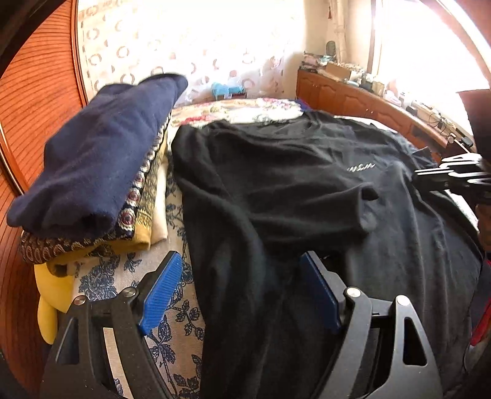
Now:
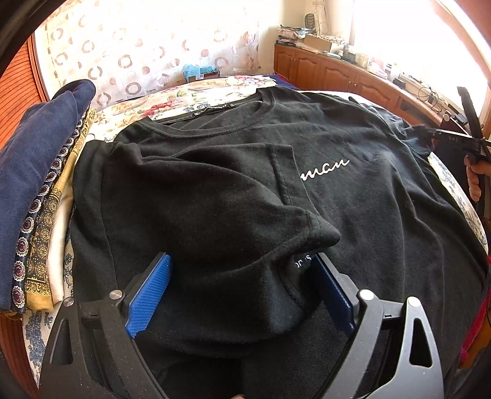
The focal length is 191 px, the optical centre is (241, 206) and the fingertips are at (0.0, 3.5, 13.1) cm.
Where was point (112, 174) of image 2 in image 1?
[220, 149]
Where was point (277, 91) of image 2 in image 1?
[319, 115]
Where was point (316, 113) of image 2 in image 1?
[350, 132]
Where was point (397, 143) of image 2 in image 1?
[406, 156]
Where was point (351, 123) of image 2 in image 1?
[374, 141]
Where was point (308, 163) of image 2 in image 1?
[350, 162]
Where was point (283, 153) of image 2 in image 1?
[338, 153]
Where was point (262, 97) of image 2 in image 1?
[310, 118]
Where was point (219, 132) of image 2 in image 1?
[290, 138]
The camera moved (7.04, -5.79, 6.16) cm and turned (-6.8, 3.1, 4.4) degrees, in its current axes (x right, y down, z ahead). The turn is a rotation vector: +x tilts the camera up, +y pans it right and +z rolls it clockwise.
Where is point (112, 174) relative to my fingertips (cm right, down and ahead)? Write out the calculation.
Match in image 1: (220, 149)
Lens distortion: too large to triangulate
Depth ≈ 13.5 cm
Right of the camera ≈ -11.1 cm
Down from the camera ≈ -2.8 cm
From the fingertips = (right, down, depth) − fingertips = (-11.1, -2.8, 13.5) − (0.0, 3.5, 13.1) = (-11.1, -6.3, 0.4) cm
If I closed now, would that point be between the fingertips? no
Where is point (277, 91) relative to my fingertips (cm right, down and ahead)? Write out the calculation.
Match in image 1: (319, 115)
Lens distortion: too large to triangulate
Depth ≈ 24.8 cm
Right of the camera ≈ 5.6 cm
Down from the camera ≈ -17.5 cm
From the fingertips = (right, down, depth) − fingertips = (5.6, -17.5, 24.8) − (0.0, 3.5, 13.1) = (5.6, -21.0, 11.7) cm
If I closed now, would that point be between the fingertips? no
